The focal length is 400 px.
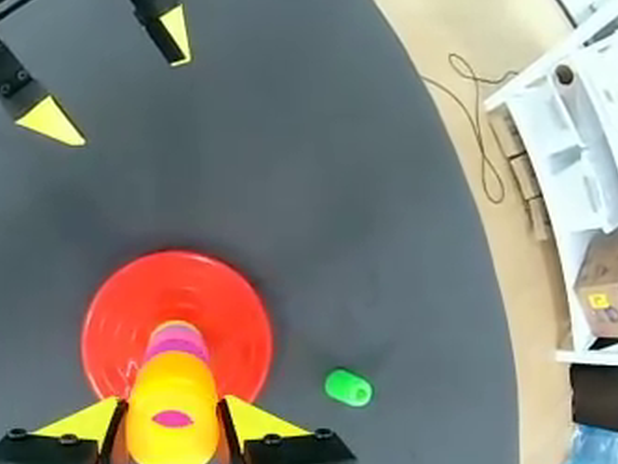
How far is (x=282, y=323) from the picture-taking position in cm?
36.2

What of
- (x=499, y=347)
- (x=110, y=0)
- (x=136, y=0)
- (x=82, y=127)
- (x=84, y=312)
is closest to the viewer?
(x=136, y=0)

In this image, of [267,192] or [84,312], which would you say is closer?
[84,312]

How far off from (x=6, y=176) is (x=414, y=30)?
163.0cm

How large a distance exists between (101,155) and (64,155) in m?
0.039

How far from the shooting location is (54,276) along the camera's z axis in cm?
30.2

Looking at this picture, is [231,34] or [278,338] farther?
[231,34]

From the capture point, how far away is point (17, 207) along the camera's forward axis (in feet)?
0.984

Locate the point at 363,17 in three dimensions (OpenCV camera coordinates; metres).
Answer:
(0.092, -0.280, 0.469)

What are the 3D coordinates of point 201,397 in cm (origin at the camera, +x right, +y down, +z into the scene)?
(-3.2, 5.3, 11.4)

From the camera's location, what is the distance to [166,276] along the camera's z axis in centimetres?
31.5

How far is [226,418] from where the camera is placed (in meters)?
0.110

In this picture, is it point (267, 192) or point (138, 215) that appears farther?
point (267, 192)

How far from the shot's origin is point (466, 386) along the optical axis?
41.8cm

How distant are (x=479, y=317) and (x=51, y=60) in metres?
0.569

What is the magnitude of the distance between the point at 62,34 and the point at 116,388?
1.274ft

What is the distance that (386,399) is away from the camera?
383 mm

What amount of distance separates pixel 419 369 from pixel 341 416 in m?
0.101

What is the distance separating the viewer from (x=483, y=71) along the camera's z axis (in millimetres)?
1566

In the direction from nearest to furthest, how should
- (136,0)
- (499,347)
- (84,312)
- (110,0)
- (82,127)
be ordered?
(136,0) → (84,312) → (82,127) → (110,0) → (499,347)

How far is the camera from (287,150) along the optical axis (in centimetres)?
39.6

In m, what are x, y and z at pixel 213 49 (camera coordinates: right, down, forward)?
(-0.093, -0.203, 0.394)

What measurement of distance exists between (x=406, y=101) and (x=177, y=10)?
319mm
